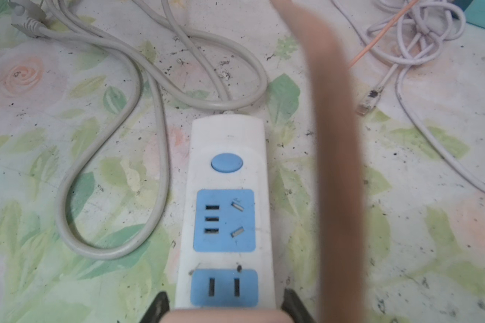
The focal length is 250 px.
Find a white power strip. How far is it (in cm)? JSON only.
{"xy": [227, 248], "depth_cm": 11.5}
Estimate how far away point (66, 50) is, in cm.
25.5
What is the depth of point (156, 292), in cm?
15.3
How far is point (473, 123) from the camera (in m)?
0.19
